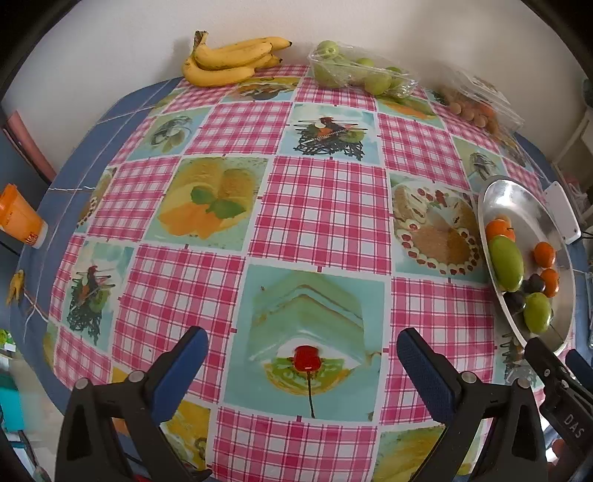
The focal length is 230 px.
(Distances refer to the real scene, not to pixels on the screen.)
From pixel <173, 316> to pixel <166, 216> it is 10.6cm.
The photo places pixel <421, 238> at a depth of 19.6cm.
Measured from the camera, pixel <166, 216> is 20.7cm away.
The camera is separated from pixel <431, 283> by 17.8cm.
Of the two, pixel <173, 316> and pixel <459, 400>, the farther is pixel <173, 316>.
